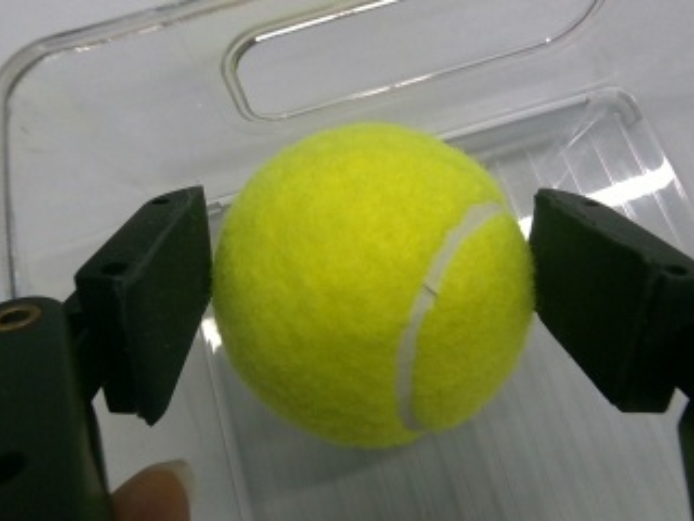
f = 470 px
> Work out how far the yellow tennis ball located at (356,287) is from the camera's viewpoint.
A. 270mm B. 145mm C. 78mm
C
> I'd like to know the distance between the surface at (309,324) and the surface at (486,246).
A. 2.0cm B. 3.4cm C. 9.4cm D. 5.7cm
B
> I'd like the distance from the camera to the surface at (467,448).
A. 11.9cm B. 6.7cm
A
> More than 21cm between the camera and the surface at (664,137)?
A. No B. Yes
A
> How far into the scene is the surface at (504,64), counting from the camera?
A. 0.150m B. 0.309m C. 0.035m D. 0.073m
A
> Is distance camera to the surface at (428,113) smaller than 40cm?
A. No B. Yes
B
